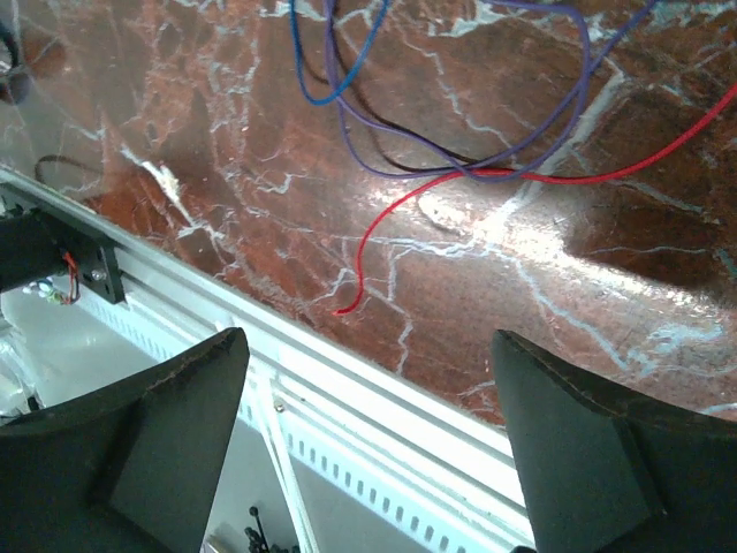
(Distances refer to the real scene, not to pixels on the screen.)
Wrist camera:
How far is it from the spot at 92,500 over to the spot at 540,393? Roughly is fine. Say it as you would aloud.
nine centimetres

Estimate the camera's range to the spot at 540,393. Roughly is fine. Say it as you would aloud.
eleven centimetres

The spot at 190,97 and the spot at 674,130: distance? Roughly is fine. Say it as you would aloud.
twenty-four centimetres

